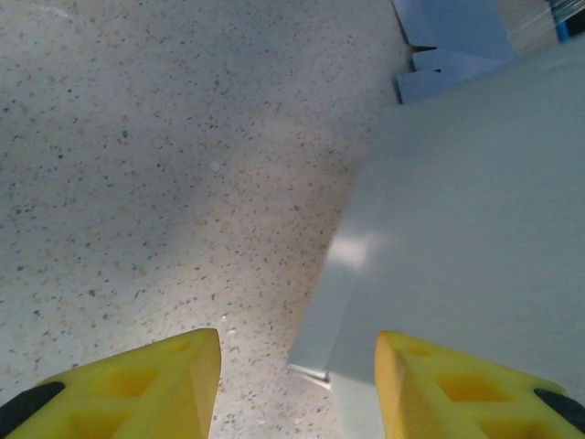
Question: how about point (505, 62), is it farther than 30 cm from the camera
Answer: Yes

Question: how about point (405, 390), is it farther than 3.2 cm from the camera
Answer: Yes

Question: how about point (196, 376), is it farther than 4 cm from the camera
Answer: Yes

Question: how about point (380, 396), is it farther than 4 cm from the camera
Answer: Yes

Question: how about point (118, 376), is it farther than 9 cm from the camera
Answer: No

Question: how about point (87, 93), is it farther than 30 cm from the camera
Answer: No

